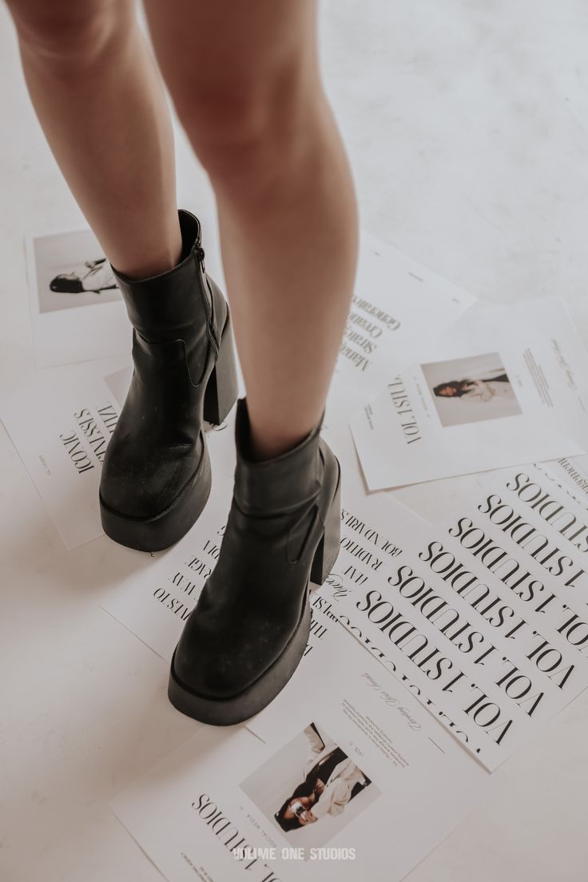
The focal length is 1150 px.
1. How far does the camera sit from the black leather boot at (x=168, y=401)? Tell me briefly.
The camera is 0.887 m from the black leather boot at (x=168, y=401).
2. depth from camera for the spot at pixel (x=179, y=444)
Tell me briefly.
0.902 m, roughly.
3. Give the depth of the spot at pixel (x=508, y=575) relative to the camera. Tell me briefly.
Maybe 0.911 m.
